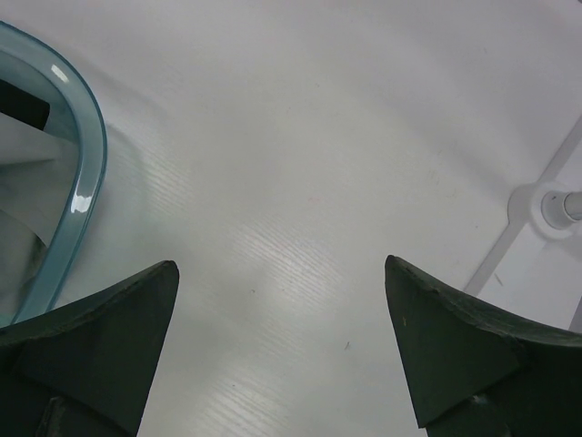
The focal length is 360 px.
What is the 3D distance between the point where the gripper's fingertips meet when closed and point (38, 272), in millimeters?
127

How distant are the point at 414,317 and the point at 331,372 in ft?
0.658

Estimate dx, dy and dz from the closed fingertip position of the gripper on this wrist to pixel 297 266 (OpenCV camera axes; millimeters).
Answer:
(9, 17, 144)

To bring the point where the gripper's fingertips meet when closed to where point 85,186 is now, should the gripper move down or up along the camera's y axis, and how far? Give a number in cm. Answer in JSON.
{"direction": "up", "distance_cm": 3.8}

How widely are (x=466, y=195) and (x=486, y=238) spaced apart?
44mm

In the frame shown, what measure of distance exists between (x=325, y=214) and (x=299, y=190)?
2.9 cm

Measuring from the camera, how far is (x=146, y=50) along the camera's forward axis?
28.2 cm

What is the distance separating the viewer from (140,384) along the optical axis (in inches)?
4.41

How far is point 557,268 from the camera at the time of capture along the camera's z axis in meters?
0.351

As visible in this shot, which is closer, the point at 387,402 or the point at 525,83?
the point at 387,402

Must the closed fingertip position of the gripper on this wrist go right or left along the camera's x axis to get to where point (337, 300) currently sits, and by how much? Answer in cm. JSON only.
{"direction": "right", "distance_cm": 4.2}

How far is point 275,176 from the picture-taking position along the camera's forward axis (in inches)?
11.67

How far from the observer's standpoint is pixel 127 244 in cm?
26.5

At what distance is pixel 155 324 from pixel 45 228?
0.151 m

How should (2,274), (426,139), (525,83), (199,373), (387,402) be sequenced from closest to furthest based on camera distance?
(2,274)
(199,373)
(387,402)
(426,139)
(525,83)

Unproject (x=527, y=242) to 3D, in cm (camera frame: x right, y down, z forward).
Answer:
(21.5, 2.0, 32.5)

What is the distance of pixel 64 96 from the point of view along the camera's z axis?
20.1 centimetres

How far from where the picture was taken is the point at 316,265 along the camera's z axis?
0.973 ft

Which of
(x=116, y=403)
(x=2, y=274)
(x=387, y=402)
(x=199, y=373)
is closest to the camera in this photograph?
(x=116, y=403)

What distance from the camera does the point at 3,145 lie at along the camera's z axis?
0.197 m

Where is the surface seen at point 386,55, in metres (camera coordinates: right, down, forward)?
(0.087, -0.154, 0.332)

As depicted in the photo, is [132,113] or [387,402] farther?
[387,402]

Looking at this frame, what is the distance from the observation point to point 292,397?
281 millimetres

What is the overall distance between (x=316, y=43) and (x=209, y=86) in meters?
0.104

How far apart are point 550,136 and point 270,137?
29.4 cm

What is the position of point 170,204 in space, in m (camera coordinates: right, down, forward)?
(-0.094, -0.013, 0.275)
